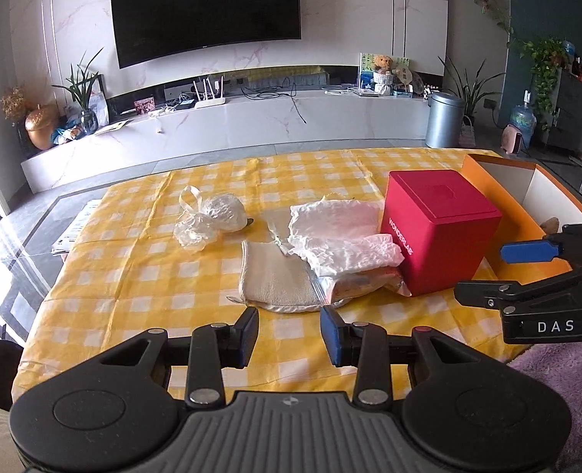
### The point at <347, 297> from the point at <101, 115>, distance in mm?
2131

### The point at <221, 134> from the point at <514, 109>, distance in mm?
2652

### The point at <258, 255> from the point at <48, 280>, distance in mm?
1242

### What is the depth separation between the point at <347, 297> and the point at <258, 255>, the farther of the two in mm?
58

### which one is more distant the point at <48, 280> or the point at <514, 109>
point at <514, 109>

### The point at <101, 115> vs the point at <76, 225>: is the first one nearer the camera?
no

